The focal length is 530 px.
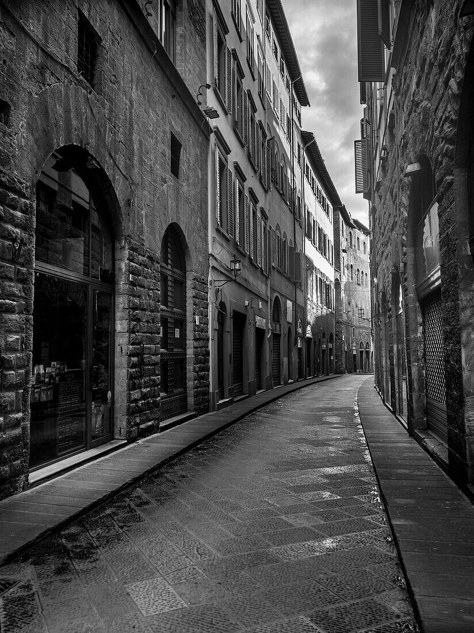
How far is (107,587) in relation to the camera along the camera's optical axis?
9.31 ft

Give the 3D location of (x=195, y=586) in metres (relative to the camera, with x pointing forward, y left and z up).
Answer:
(2.85, 0.22, -1.44)

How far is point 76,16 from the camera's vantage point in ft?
18.9

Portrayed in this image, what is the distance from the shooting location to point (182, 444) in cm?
700

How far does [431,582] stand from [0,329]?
3.52m

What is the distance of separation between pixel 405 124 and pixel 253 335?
939 cm

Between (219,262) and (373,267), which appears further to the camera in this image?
(373,267)

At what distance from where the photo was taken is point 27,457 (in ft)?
15.2

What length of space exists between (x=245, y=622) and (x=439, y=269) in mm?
4357

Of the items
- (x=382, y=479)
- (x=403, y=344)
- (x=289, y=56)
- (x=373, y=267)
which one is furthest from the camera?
(x=289, y=56)

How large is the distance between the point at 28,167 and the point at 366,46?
7.78 metres

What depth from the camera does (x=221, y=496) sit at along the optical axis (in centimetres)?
466

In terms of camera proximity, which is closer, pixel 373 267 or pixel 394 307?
pixel 394 307

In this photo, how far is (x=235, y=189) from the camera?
13695mm

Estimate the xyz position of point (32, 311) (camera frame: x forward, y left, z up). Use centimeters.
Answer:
(473, 182, 4)

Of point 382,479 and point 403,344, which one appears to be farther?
point 403,344

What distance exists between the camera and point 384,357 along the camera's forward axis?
13688 millimetres

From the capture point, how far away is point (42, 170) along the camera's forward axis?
5.29m

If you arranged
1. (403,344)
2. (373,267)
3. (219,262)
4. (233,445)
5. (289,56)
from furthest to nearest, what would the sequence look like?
(289,56) > (373,267) > (219,262) > (403,344) > (233,445)

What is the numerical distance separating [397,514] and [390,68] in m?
7.85

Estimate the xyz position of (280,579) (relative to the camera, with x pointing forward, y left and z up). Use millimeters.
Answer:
(2926, -238, -1445)

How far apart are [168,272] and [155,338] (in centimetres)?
155

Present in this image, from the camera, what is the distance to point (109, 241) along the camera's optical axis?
698cm
